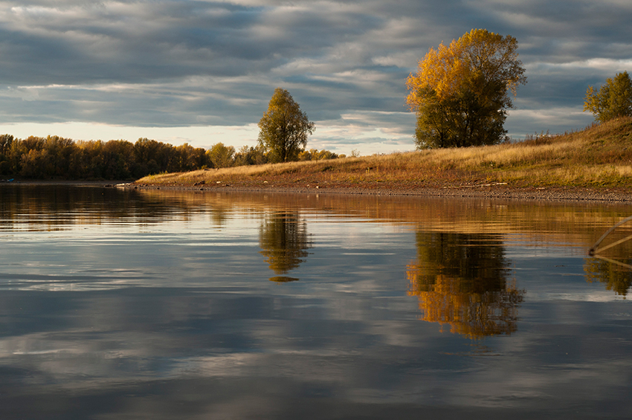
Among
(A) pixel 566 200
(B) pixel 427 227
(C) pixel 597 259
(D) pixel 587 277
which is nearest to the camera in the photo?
(D) pixel 587 277

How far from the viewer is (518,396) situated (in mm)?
4324

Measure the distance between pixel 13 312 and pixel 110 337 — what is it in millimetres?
1681

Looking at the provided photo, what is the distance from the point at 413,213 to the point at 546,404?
19033 millimetres

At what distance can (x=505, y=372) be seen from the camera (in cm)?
479

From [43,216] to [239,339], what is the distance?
18.9 meters

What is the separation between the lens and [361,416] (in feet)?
13.1

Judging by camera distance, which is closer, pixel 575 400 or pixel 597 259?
pixel 575 400

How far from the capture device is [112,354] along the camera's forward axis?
5238mm

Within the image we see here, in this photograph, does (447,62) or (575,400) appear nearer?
(575,400)

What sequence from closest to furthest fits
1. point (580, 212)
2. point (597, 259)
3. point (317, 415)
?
point (317, 415), point (597, 259), point (580, 212)

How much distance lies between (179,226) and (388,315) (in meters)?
12.5

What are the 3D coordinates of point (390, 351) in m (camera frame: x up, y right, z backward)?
(-1.21, 0.64, -5.31)

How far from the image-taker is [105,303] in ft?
23.7

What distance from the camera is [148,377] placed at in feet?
15.4

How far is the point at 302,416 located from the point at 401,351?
1538 mm

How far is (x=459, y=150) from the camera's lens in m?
57.8

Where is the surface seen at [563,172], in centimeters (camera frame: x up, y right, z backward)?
(247, 1610, -4066)

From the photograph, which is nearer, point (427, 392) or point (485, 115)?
point (427, 392)

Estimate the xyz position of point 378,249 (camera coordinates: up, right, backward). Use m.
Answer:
(-0.78, 1.25, -12.38)

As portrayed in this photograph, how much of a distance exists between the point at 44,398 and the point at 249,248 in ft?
27.5

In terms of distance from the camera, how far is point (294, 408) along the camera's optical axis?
13.5 feet

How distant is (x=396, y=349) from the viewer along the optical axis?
17.7 ft
